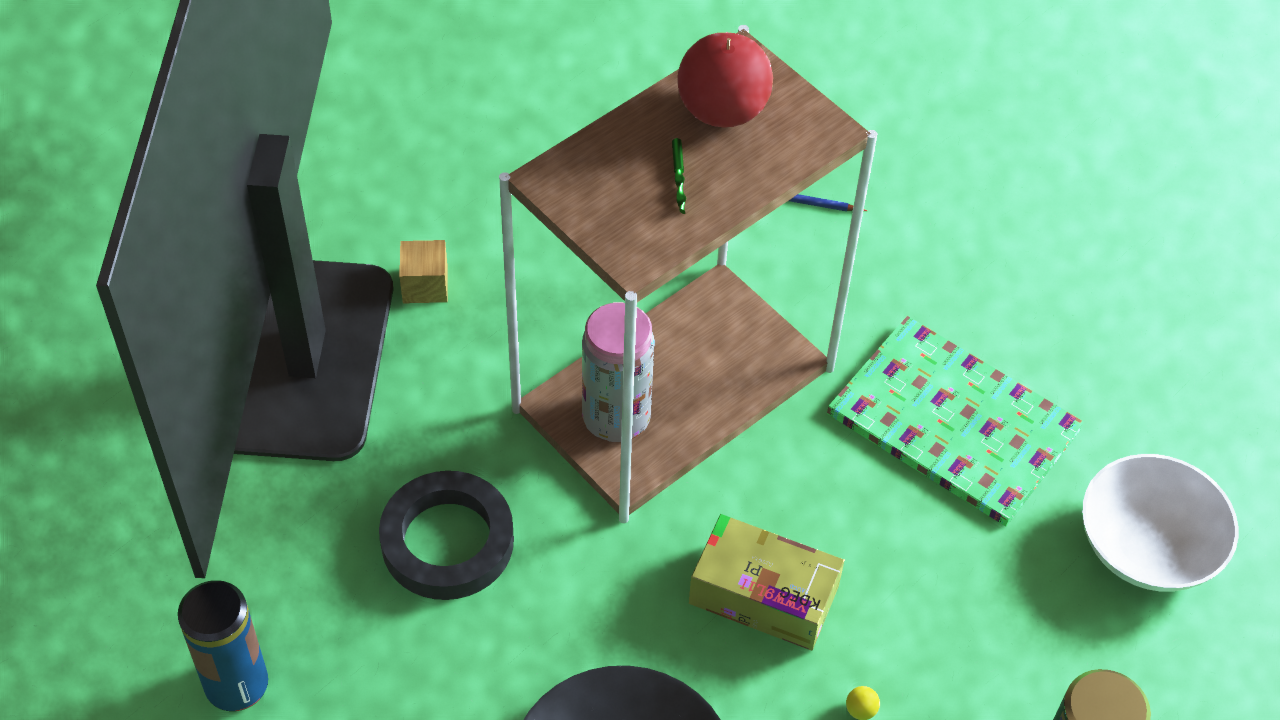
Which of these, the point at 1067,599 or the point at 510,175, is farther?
the point at 1067,599

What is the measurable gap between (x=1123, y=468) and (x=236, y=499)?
78.4cm

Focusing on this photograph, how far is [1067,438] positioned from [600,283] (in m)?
0.461

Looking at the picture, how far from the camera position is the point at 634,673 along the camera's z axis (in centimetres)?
159.4

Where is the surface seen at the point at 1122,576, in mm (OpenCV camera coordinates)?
(410, 184, 1641)

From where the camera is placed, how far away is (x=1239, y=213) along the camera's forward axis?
6.315 feet

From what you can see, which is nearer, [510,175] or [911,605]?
[510,175]

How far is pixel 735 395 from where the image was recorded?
1767 millimetres

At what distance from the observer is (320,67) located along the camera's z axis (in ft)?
5.985

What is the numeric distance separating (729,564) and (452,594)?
23.8cm

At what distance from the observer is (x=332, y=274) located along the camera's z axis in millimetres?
1841

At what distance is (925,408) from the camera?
1.766m

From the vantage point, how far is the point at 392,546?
5.434 ft

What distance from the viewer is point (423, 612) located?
1.647m

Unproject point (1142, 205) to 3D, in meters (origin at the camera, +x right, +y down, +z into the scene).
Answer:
(0.501, -0.154, 1.928)

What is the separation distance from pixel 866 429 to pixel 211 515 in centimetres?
59.3

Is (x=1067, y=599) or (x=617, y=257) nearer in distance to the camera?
(x=617, y=257)
